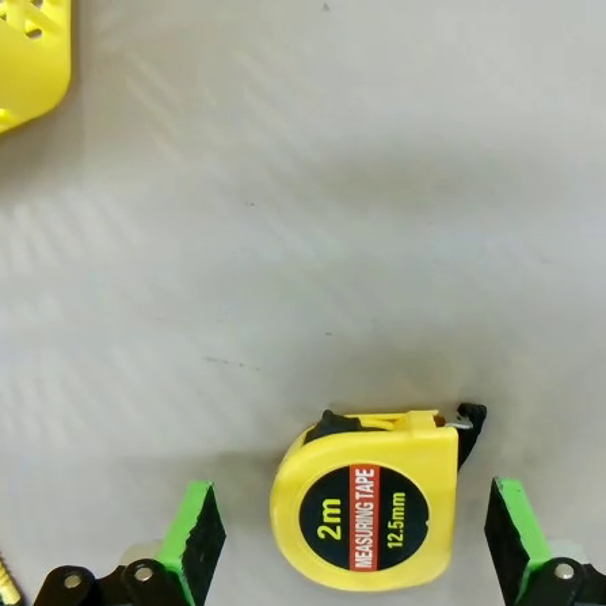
> Is the tape at x=366, y=499's width bigger than 10 cm?
(a) Yes
(b) No
b
